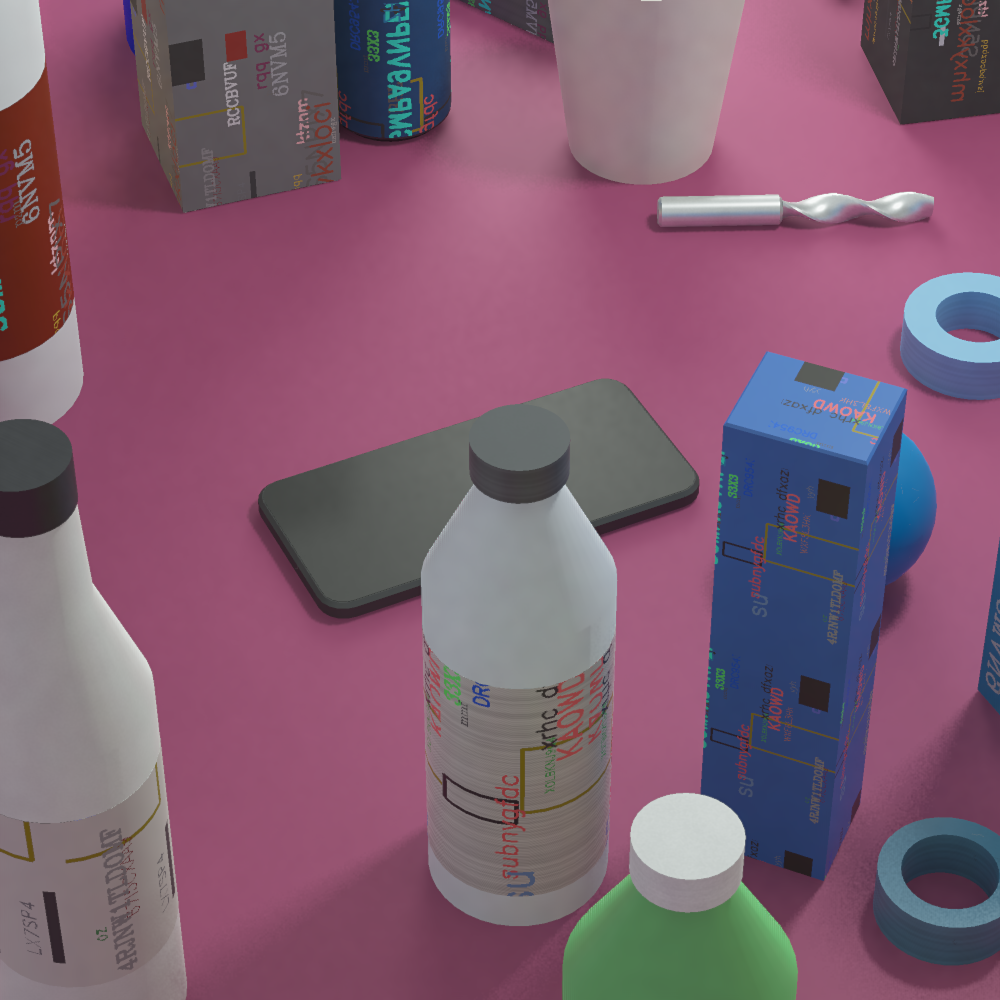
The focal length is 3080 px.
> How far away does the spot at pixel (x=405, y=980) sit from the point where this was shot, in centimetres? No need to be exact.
100
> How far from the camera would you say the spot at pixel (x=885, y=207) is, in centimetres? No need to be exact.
129
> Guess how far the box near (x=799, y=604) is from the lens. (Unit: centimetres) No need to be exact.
95
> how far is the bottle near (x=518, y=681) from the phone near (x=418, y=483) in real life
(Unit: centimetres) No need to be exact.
24
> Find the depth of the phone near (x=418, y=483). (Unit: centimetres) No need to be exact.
116
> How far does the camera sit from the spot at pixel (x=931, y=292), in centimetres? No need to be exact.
123
